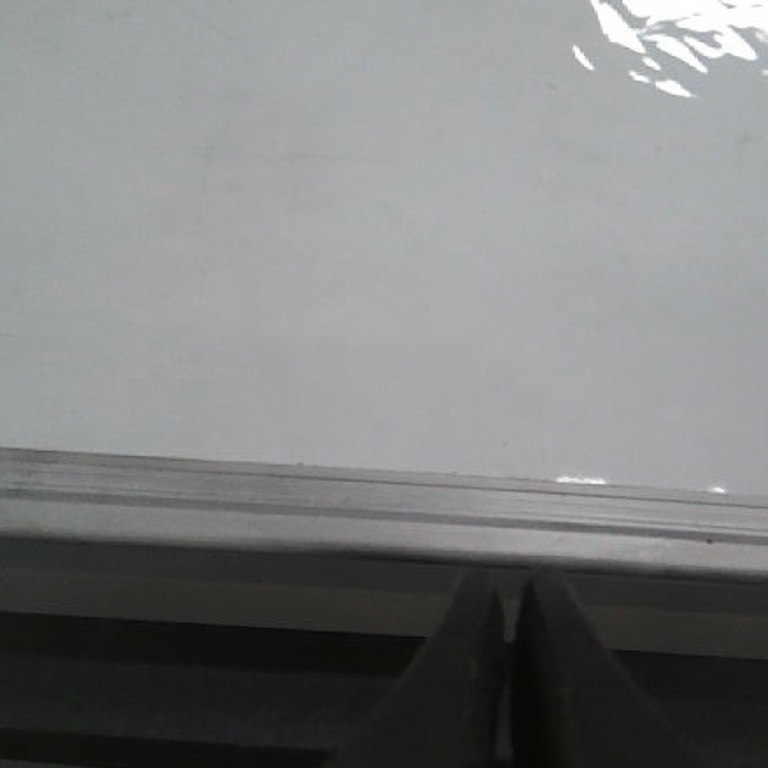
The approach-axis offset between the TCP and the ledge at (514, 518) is 74 mm.
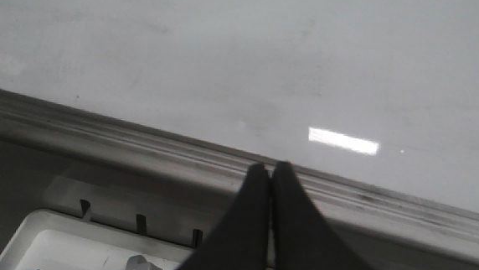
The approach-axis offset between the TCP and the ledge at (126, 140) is 61 mm.
